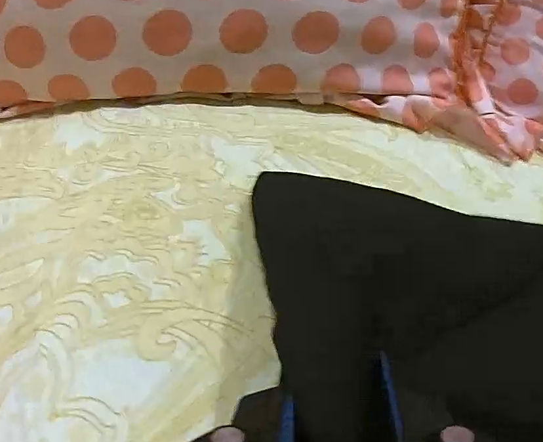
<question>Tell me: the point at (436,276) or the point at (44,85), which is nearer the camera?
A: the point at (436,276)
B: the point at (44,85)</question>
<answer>A</answer>
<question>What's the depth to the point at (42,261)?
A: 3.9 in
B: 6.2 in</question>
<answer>B</answer>
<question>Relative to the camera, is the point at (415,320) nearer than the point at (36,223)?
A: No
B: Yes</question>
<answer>B</answer>
